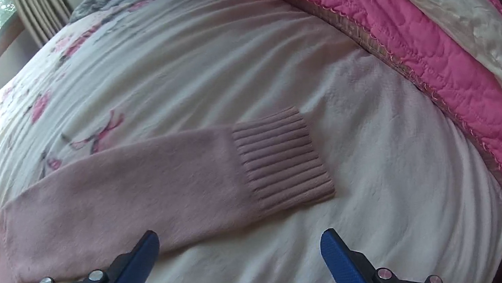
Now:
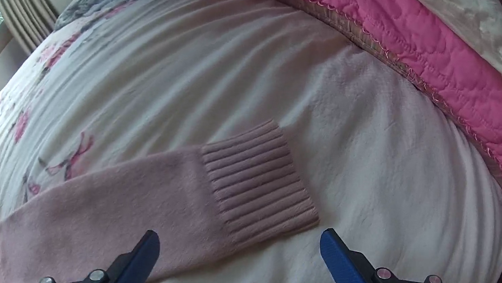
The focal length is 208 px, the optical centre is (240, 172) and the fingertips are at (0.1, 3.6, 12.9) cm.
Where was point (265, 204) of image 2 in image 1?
[288, 176]
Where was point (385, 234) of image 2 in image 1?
[391, 208]
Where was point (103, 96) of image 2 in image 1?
[132, 79]
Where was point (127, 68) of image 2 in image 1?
[157, 56]
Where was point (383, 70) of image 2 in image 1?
[388, 71]
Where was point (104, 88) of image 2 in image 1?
[134, 72]
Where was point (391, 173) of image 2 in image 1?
[395, 156]
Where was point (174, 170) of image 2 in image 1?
[205, 145]
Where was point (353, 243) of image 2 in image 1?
[365, 215]
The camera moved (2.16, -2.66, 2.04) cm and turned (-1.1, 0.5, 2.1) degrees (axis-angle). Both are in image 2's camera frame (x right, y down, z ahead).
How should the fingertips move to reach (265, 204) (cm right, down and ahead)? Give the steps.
Same point in image 1: (288, 176)
Lens distortion: small
Corrected for the turn = (288, 176) rotated by (1.1, -0.5, -2.1) degrees = (286, 170)
Shift in y = 170 − 204 = -34 px
Pixels from centre = 170 − 172 = -2 px
Depth = (focal length × move down − pixels from centre × move ahead) / shift = (208 × (-2.66) − (-2) × 2.04) / (-34) = (-553.28 − (-4.08)) / (-34) = -549.2 / (-34) = 16.2 cm
Right of the camera = (x − centre x) × depth / focal length = (265 − 240) × 16.2 / 208 = 1.9 cm
Down from the camera = (y − centre y) × depth / focal length = (204 − 172) × 16.2 / 208 = 2.5 cm
Offset = (right, down, depth) − fingertips = (1.9, 2.5, 16.2) − (0.1, 3.6, 12.9) = (1.8, -1.1, 3.3) cm
Between the fingers? no
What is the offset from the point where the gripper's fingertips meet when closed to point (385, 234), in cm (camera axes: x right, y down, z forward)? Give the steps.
Same point in image 1: (391, 208)
Lens distortion: too large to triangulate
Depth by eye ≈ 13.7 cm
Right of the camera ≈ 12.1 cm
Down from the camera ≈ 5.2 cm
Offset = (right, down, depth) − fingertips = (12.1, 5.2, 13.7) − (0.1, 3.6, 12.9) = (12.0, 1.6, 0.8) cm
Between the fingers? no
